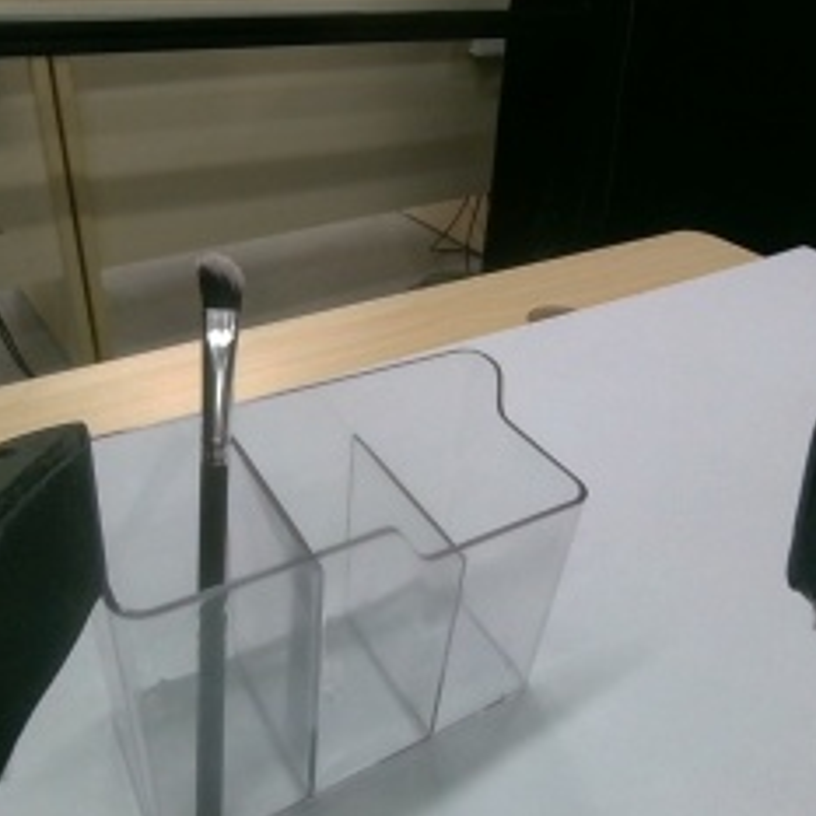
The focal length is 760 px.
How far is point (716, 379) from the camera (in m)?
0.43
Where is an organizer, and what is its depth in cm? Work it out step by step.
Position in the image: (404, 506)
Endpoints: (295, 394), (386, 754)
Span in the image = √((386 − 295)² + (754 − 394)²) = 371 px
Actual span ≈ 11.0 cm
Distance from the camera = focal length × actual span ÷ span in the image = 760 × 11.0 ÷ 371 = 22.5 cm
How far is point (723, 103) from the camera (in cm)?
122.6
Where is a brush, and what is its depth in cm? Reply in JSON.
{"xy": [218, 271], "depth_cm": 19.4}
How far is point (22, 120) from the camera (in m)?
1.26
